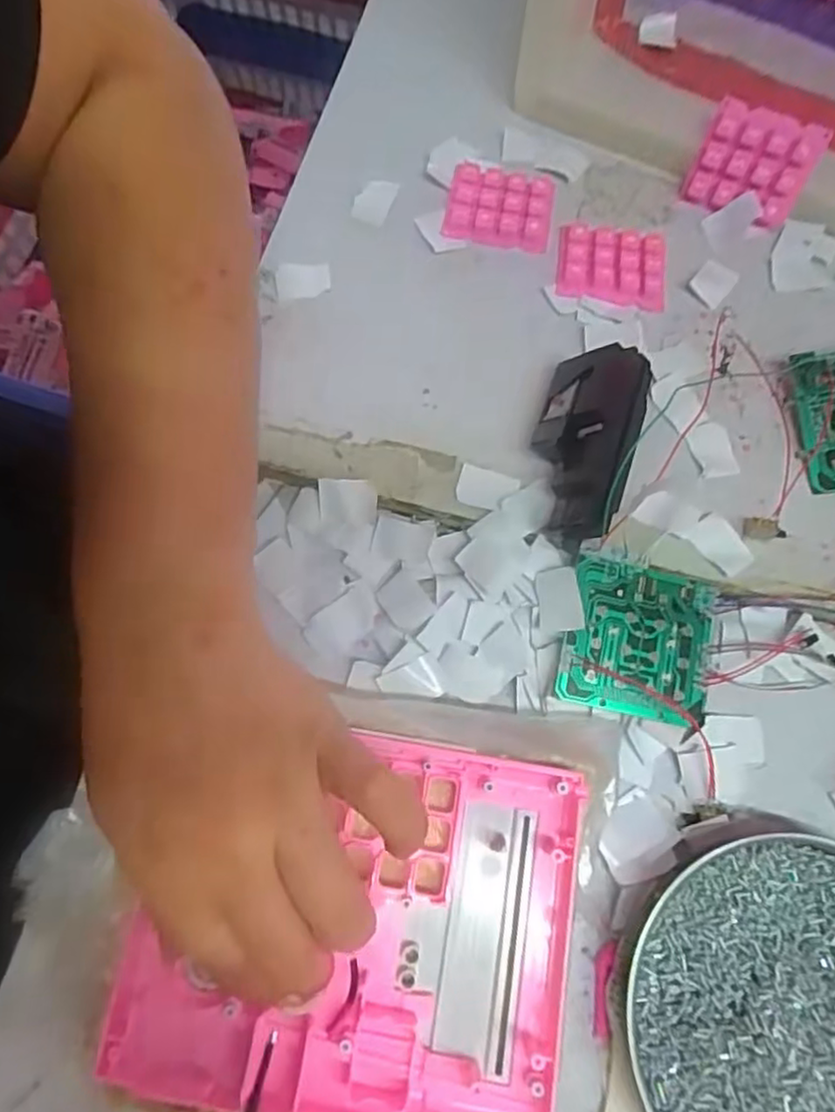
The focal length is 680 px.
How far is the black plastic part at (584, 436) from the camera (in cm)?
31.9
